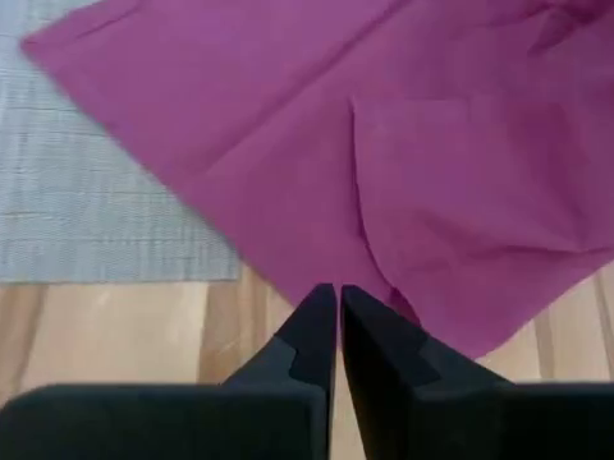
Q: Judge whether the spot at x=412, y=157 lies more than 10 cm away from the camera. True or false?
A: true
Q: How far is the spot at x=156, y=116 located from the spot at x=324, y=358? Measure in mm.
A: 186 mm
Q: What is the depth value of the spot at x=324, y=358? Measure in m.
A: 0.07 m
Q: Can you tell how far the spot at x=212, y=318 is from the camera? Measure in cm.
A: 19 cm
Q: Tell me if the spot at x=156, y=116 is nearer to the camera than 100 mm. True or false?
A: false
